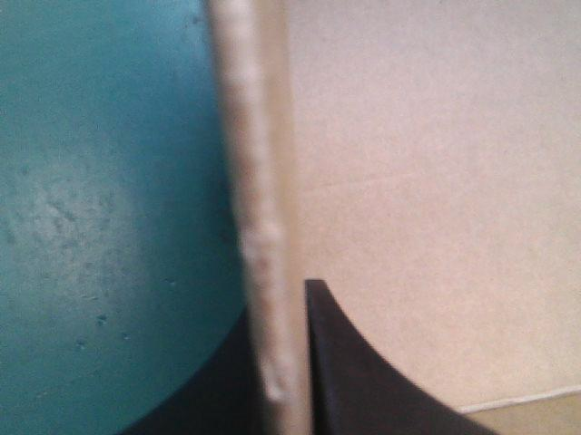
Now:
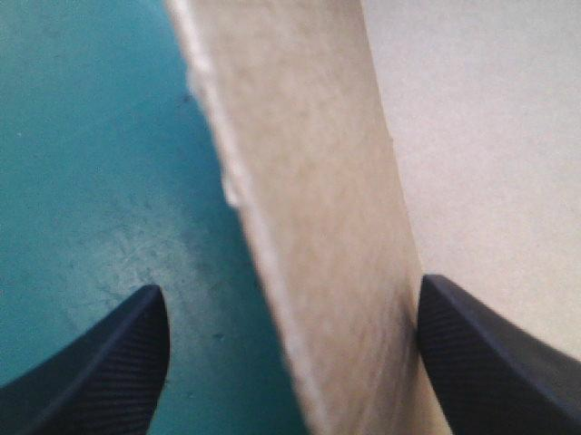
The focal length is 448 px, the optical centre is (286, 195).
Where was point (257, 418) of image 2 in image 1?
[190, 369]
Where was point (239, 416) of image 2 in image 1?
[172, 365]
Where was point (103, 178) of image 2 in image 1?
[78, 82]
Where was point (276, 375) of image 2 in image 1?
[220, 329]
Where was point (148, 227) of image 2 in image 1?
[118, 146]
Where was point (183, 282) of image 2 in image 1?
[144, 214]
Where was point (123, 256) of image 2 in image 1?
[83, 172]
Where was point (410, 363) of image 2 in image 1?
moved
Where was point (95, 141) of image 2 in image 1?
[79, 38]
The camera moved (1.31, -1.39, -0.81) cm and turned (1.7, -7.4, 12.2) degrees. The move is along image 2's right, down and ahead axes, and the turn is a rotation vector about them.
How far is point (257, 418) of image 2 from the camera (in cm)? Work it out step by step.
Same point in image 1: (190, 369)
Lens distortion: small
Without the rotation = (190, 369) rotated by (-1.7, 7.4, -12.2) degrees = (288, 392)
Parallax in x = 288 - 257 = 31 px
Pixels from centre = 288 - 286 = 2 px
Depth = (focal length * move right - pixels from centre * move ahead) / parallax = (448 * 1.31 - 2 * (-0.81)) / 31 = (586.88 - (-1.62)) / 31 = 588.5 / 31 = 19.0 cm
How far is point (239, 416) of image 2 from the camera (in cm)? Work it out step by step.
Same point in image 1: (172, 365)
Lens distortion: small
Without the rotation = (172, 365) rotated by (-1.7, 7.4, -12.2) degrees = (270, 391)
Parallax in x = 270 - 239 = 31 px
Pixels from centre = 270 - 286 = -16 px
Depth = (focal length * move right - pixels from centre * move ahead) / parallax = (448 * 1.31 - (-16) * (-0.81)) / 31 = (586.88 - 12.96) / 31 = 573.92 / 31 = 18.5 cm
